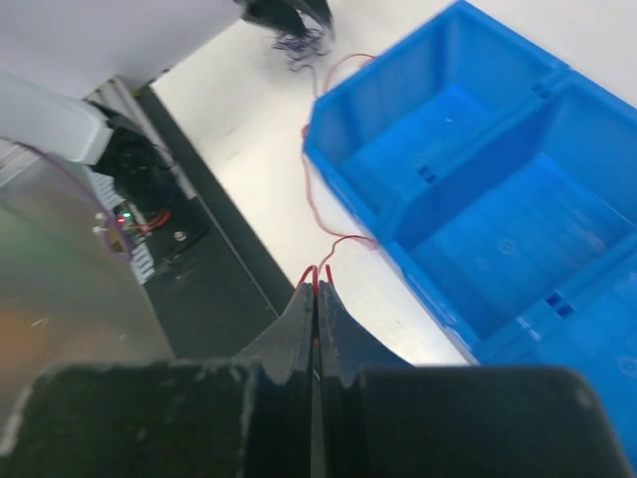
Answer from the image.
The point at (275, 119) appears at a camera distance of 573 mm.
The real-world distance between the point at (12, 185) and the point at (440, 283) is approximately 721 mm.
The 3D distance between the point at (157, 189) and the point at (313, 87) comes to 269 mm.
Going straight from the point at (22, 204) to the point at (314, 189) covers 505 mm.
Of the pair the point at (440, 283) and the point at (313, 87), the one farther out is the point at (313, 87).
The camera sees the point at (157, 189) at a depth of 519 mm.
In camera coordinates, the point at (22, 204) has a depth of 641 mm.
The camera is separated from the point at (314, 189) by 512 mm.
